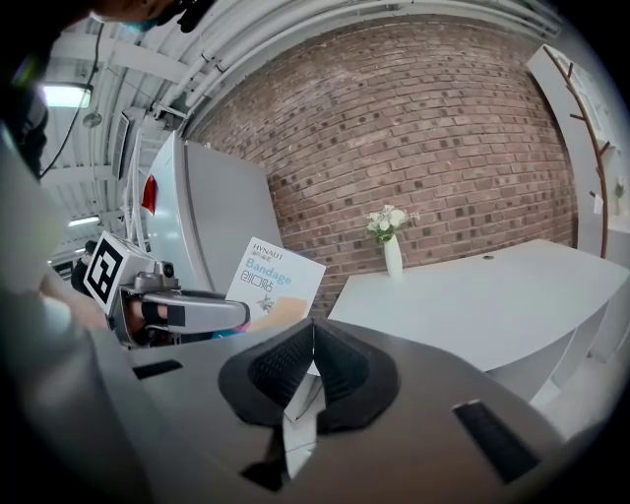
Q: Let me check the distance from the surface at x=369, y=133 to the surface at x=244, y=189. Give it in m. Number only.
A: 0.674
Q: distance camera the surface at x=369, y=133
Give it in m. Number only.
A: 0.613
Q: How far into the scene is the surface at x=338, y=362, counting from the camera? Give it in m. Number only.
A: 0.073
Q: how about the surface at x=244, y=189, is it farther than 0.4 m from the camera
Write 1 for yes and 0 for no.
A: 1
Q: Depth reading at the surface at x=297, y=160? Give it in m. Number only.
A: 0.782
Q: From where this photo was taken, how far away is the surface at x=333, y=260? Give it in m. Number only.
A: 0.836
